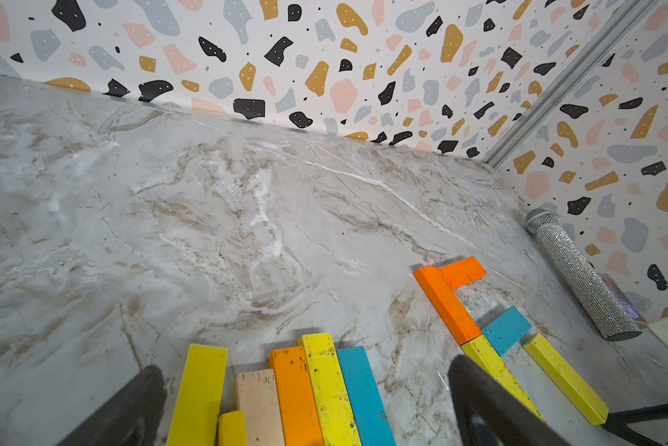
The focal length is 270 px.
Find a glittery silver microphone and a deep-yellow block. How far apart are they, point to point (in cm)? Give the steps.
Glittery silver microphone: pixel (616, 326), depth ≈ 39.0 cm
Deep-yellow block: pixel (196, 409), depth ≈ 18.5 cm
Difference in the image plane ≈ 52.5 cm
Depth difference = 39.0 − 18.5 = 20.5 cm
Straight-line distance = √(difference in the image plane² + depth difference²) = √(52.5² + 20.5²) = 56.4 cm
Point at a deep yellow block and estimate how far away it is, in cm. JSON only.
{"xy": [478, 348], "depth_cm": 29.8}
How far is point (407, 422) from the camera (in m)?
0.239
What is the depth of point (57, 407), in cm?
17.5
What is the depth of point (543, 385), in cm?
31.3
